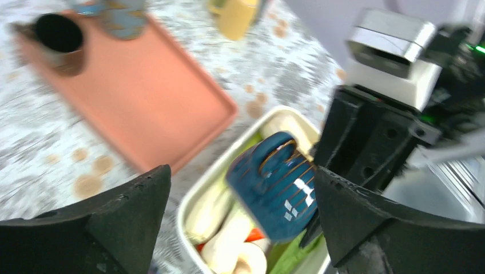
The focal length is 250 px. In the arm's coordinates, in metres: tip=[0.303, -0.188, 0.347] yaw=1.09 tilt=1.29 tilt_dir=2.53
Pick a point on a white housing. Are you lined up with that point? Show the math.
White housing: pixel (391, 84)
Where the gripper would land if it went straight down: (161, 214)
Error right in the picture ≈ 0.098 m
Error up in the picture ≈ 0.063 m
Picture right, in the arm's axes = (cos(yaw), sin(yaw)) = (cos(1.09), sin(1.09)) = (0.462, 0.887)
Picture up, in the arm's axes = (-sin(yaw), cos(yaw)) = (-0.887, 0.462)
Move = error right × picture right + error up × picture up = 0.098 × (0.462, 0.887) + 0.063 × (-0.887, 0.462) = (-0.011, 0.116) m
New position = tip + move = (0.303, -0.188) + (-0.011, 0.116) = (0.292, -0.072) m
Length of the move = √((-0.011)² + 0.116²) = 0.117 m
Lined up (within 0.02 m)? 0.117 ≥ 0.02, so no
